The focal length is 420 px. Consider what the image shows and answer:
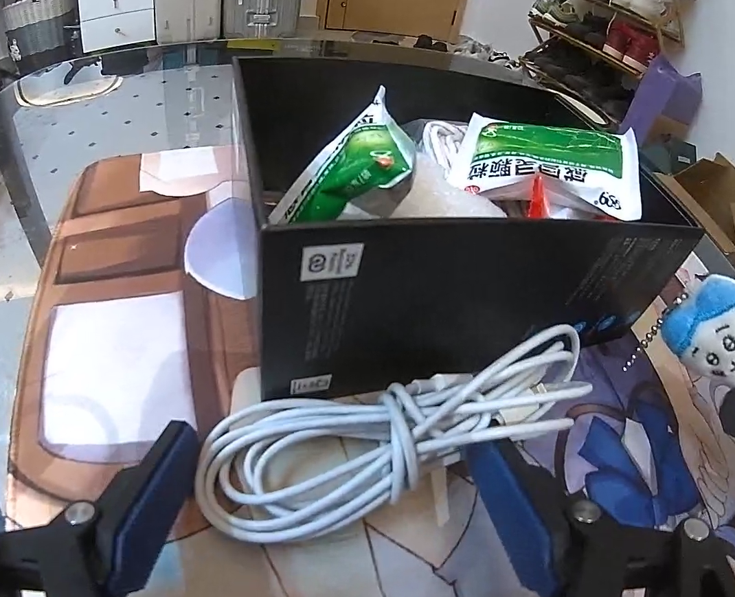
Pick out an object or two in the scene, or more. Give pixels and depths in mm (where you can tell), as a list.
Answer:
- black box [442,297]: 110 mm
- plush toy [730,345]
- coiled white cable [373,448]

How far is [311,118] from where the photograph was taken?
0.581ft

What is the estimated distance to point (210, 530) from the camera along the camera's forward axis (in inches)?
4.00

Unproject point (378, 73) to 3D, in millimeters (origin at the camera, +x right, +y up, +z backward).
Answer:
(6, 101, -171)

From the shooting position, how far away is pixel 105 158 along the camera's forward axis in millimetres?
218

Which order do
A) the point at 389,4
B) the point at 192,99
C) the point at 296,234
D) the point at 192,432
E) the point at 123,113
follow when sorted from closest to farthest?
the point at 296,234
the point at 192,432
the point at 123,113
the point at 192,99
the point at 389,4

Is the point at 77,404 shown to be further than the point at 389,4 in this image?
No

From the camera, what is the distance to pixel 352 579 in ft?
0.331

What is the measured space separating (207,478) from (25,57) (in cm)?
224.5

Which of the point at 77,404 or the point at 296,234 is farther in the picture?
the point at 77,404

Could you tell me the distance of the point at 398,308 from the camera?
4.26 inches

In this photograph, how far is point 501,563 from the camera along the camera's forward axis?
0.360 feet

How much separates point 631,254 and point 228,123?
256 millimetres

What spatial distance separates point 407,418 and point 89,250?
0.511 ft

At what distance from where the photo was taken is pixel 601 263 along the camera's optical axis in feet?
0.407

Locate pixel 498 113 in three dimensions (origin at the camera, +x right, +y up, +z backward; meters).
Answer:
(0.071, 0.099, -0.204)

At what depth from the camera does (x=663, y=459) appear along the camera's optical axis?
0.476ft
